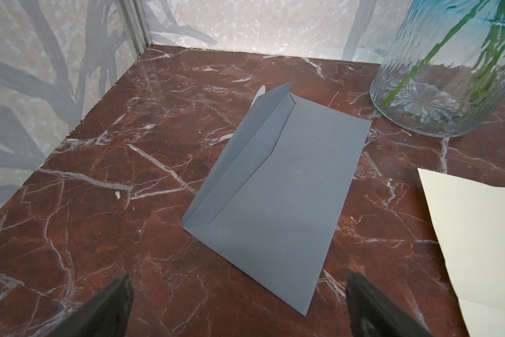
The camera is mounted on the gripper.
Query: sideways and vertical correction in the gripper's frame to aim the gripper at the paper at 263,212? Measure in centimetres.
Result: right: 2.3 / down: 3.5
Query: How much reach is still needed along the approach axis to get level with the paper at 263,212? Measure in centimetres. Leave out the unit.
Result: 9.0
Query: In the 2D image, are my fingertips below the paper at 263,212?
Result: yes
